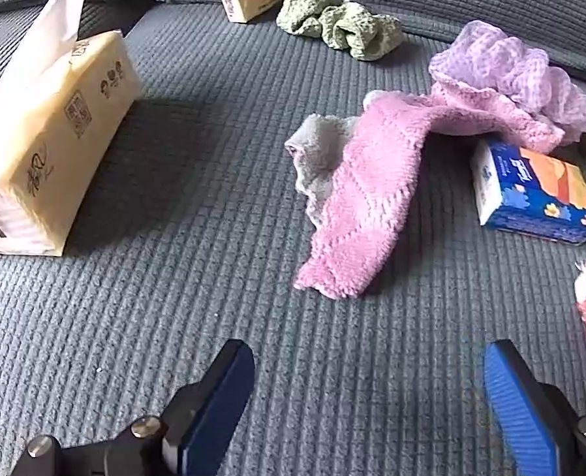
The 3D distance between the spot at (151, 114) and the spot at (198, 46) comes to 82 mm.
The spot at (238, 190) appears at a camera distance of 194 mm.
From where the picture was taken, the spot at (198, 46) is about 267 mm away.
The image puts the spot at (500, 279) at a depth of 178 mm.
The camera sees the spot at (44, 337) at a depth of 146 mm.
